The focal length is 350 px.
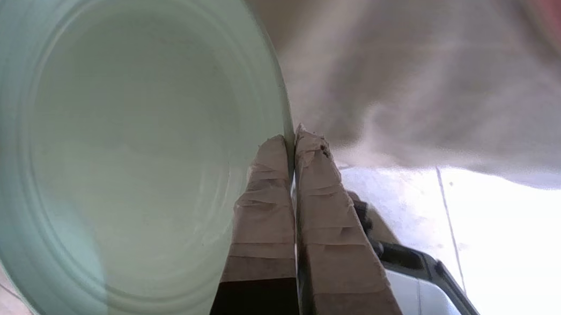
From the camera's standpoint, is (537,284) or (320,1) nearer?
(320,1)

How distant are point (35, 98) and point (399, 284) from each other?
1.361ft

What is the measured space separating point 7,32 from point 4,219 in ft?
0.327

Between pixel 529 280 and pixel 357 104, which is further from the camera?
pixel 529 280

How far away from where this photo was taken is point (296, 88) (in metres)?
0.182

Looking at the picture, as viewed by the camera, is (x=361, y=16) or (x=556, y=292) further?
(x=556, y=292)

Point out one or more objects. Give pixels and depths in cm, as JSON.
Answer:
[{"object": "plate", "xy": [121, 145], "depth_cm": 18.4}]

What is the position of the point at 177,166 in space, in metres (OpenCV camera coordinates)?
(-0.054, 0.005, 0.178)

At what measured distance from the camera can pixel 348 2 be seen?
15.7cm

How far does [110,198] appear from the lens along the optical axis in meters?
0.188

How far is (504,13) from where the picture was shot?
0.448ft

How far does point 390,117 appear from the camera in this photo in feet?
0.577

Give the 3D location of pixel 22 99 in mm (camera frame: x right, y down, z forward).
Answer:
(-140, -32, 180)

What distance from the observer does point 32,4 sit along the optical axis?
16.7cm

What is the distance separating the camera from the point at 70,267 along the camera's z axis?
0.187 metres

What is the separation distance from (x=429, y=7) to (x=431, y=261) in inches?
15.62

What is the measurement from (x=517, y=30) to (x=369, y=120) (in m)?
0.069

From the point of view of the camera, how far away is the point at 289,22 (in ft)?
0.536
